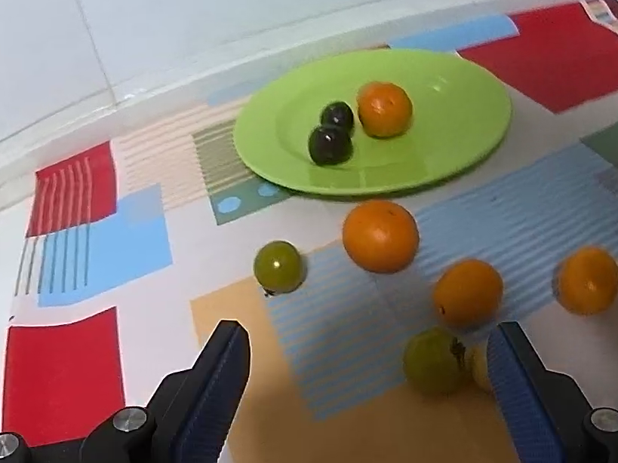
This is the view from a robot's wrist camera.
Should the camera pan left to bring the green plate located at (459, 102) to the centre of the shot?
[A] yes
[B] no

[B] no

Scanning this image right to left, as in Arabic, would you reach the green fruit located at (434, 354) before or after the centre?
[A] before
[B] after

[A] before

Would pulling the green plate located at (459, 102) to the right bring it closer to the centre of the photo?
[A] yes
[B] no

[B] no

